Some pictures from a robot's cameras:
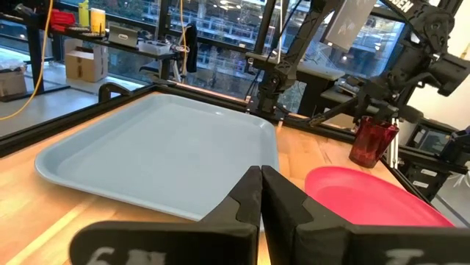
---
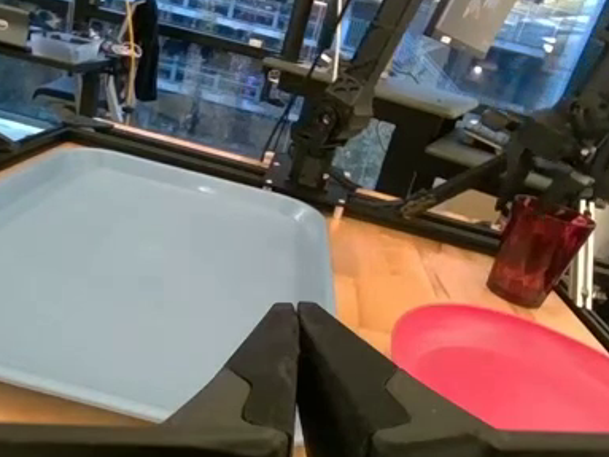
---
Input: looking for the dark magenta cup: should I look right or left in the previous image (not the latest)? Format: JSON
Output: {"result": "right"}
